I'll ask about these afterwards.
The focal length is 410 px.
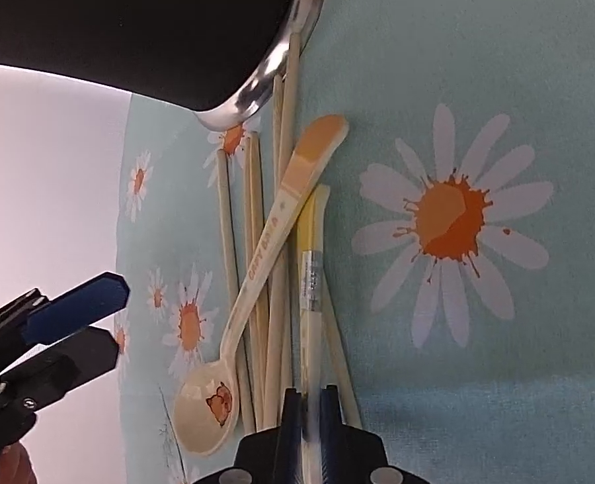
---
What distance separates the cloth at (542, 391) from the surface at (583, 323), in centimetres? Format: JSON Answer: {"value_cm": 1.9}
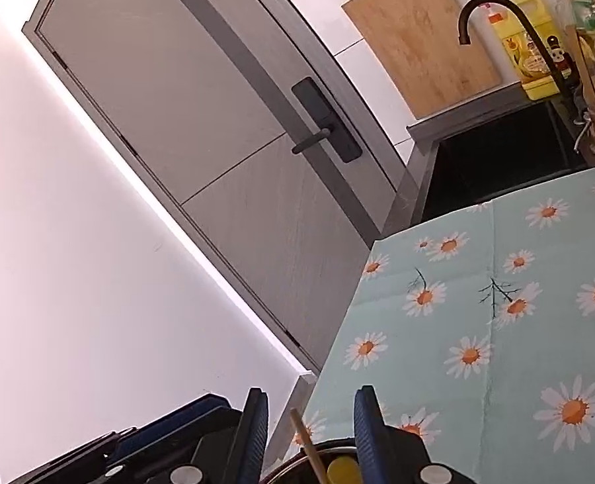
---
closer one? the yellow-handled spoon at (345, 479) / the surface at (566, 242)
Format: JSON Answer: {"value": "yellow-handled spoon at (345, 479)"}
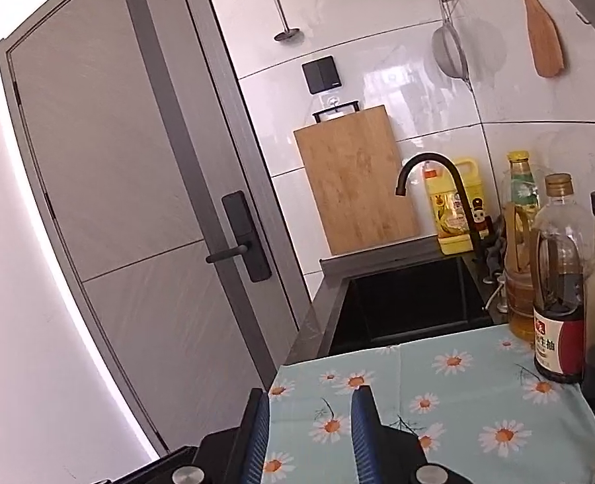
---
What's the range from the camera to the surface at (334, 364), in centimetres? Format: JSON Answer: {"value_cm": 67.6}
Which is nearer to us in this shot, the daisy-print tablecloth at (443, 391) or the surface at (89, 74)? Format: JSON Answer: {"value": "daisy-print tablecloth at (443, 391)"}
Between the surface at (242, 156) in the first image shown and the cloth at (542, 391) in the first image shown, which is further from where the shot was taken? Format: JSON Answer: {"value": "surface at (242, 156) in the first image shown"}
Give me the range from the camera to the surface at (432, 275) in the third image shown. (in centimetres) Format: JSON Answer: {"value_cm": 102.9}
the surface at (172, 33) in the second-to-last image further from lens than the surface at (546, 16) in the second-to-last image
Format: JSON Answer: {"value": true}
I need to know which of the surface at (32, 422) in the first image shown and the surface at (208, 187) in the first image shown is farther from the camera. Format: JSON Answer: {"value": "surface at (208, 187) in the first image shown"}
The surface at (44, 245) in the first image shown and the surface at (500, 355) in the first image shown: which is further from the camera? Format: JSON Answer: {"value": "surface at (44, 245) in the first image shown"}
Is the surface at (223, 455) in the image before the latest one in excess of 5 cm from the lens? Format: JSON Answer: {"value": true}
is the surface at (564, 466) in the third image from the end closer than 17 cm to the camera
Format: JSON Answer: {"value": true}
